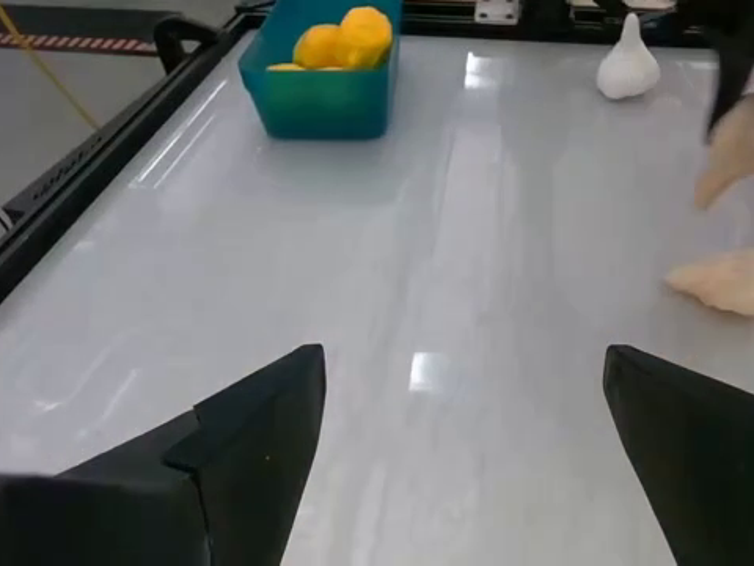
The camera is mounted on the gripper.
sideways offset of the yellow lemon near (366, 29) from fingertips: 0.059 m to the left
sideways offset of the garlic bulb near (751, 132) from fingertips: 0.167 m to the right
Image up/down needed from the gripper's centerline for the yellow lemon near (366, 29): up
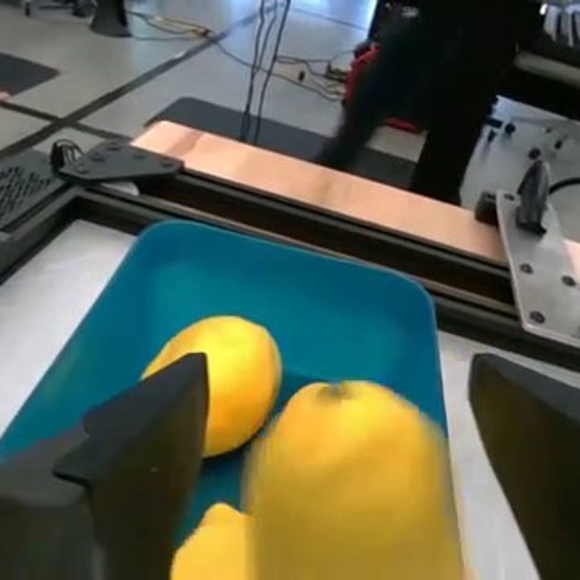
sideways offset of the yellow lemon near (231, 339) from fingertips: 0.035 m to the left
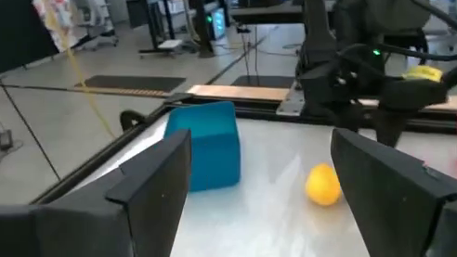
sideways offset of the yellow lemon from fingertips: 0.101 m to the right
